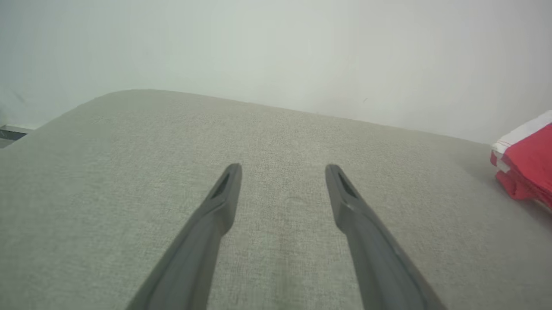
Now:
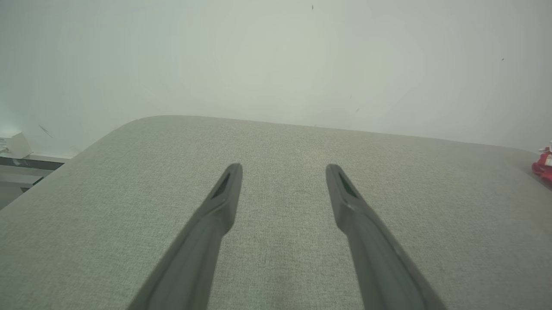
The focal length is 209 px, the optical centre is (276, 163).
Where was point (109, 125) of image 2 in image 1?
[88, 97]
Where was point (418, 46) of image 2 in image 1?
[443, 29]
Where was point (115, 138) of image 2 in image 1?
[78, 113]
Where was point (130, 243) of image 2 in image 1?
[58, 259]
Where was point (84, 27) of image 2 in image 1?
out of view
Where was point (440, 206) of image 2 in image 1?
[466, 227]
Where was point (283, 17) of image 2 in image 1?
out of view
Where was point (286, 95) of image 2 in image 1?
[288, 75]
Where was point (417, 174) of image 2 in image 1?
[437, 181]
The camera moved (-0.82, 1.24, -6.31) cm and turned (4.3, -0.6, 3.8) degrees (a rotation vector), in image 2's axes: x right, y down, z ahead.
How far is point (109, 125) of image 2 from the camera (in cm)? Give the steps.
Same point in image 1: (88, 97)
Lens distortion: too large to triangulate
Depth: about 67.6 cm
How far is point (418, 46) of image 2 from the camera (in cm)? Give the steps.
Same point in image 1: (443, 29)
Lens distortion: too large to triangulate
Depth: about 55.1 cm
